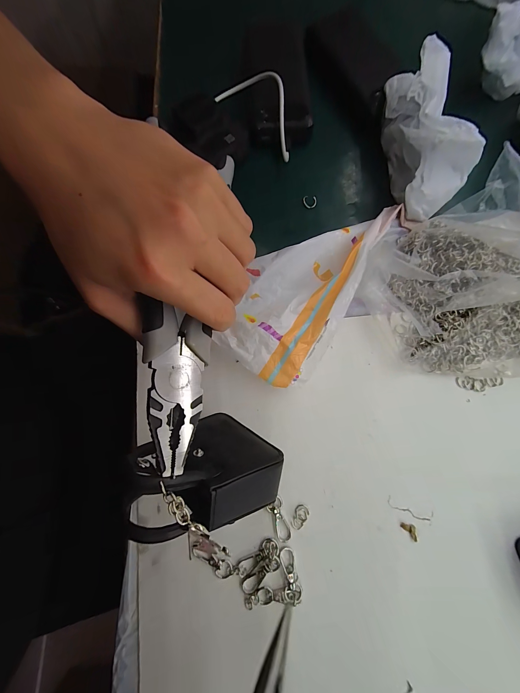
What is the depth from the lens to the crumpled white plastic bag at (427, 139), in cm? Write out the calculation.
Opposite edges: (435, 35), (414, 221)
Actual span parallel to the image plane: about 18.7 cm
Span in the image = sqrt((435 - 414)^2 + (221 - 35)^2) = 187 px
Focal length: about 260 px
Depth = focal length * actual span / span in the image = 260 * 18.7 / 187 = 26.0 cm
